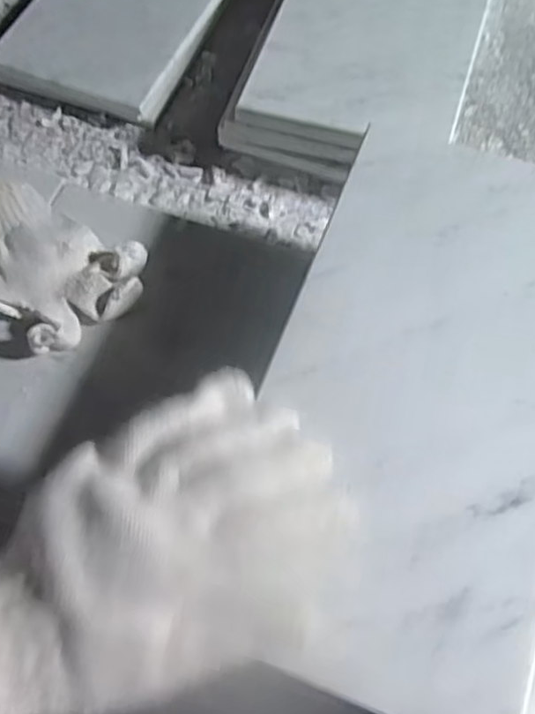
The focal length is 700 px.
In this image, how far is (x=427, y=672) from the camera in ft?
0.972

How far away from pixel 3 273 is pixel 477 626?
38.3 cm

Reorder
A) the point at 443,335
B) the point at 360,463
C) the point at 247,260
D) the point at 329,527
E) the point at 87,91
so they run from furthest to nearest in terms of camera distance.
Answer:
the point at 87,91
the point at 247,260
the point at 443,335
the point at 360,463
the point at 329,527

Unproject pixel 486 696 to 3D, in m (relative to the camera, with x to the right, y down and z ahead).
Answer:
(0.089, 0.139, 0.291)

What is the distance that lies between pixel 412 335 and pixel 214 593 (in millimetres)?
170

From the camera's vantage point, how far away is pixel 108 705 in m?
0.254

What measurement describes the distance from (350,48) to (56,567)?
435 millimetres

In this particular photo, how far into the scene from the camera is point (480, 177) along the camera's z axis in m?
0.410

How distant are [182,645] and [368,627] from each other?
88 millimetres

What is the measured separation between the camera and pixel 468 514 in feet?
1.061

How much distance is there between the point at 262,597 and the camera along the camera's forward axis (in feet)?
0.893

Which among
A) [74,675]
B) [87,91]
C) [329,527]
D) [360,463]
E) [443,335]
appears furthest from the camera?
[87,91]

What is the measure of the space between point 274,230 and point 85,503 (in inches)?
12.53

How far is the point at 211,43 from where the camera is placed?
0.628m

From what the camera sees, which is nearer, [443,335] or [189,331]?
[443,335]

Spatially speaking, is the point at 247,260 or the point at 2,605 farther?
the point at 247,260

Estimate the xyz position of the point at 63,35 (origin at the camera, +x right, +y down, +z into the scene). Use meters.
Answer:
(-0.176, -0.278, 0.593)

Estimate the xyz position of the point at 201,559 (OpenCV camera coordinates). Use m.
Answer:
(-0.025, 0.077, 0.263)

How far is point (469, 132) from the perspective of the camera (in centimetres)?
58.3

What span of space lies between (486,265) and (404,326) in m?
0.060

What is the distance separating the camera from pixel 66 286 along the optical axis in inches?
19.29

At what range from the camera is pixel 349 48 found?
52.5 cm

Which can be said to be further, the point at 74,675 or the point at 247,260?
the point at 247,260
